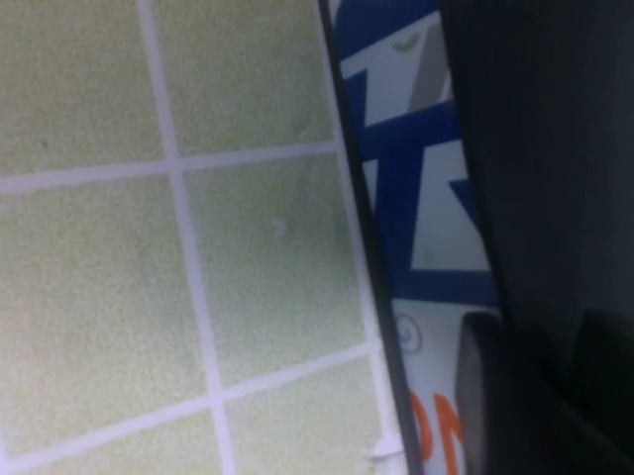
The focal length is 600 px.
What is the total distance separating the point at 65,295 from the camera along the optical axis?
111 mm

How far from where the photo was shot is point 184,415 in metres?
0.121

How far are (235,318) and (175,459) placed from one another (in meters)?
0.030

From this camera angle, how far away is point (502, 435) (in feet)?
0.242

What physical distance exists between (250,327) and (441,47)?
0.068 metres

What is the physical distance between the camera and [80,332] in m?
0.112

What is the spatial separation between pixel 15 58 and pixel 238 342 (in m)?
0.068

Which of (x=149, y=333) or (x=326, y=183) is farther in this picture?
(x=326, y=183)

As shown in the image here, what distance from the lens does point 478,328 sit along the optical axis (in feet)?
0.361

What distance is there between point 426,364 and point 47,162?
8.6 centimetres

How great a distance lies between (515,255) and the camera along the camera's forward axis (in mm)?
118

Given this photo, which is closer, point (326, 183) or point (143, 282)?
point (143, 282)

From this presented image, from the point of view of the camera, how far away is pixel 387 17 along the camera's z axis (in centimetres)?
12.3

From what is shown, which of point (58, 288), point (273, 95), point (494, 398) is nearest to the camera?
point (494, 398)

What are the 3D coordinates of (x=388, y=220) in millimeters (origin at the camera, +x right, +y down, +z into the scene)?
(16, -7, 134)

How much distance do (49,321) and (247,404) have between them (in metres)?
0.043

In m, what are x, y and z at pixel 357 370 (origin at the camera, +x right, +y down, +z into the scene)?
(0.010, 0.028, 0.141)

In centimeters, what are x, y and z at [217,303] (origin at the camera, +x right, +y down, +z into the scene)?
(-2.0, 1.1, 12.5)

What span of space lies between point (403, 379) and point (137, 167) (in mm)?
75

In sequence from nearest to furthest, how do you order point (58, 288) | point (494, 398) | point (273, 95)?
1. point (494, 398)
2. point (58, 288)
3. point (273, 95)

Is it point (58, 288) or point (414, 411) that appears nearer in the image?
point (58, 288)

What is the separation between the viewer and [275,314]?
0.131m

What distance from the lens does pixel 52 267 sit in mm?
110
